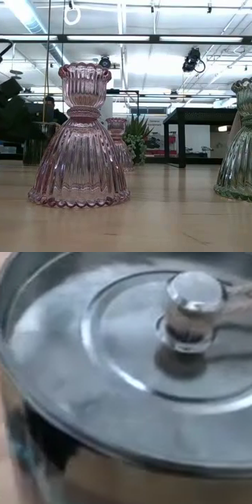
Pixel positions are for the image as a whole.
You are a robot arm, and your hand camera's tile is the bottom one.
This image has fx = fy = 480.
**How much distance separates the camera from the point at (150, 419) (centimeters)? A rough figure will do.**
Maybe 8 centimeters.

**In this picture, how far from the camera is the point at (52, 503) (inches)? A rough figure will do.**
Its depth is about 4 inches.

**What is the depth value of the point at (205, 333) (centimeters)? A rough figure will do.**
Approximately 9 centimeters.

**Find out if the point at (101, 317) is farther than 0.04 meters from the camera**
Yes

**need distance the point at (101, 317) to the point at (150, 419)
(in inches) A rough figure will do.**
It comes to 1 inch.

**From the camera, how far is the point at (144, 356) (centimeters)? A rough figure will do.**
Around 9 centimeters.

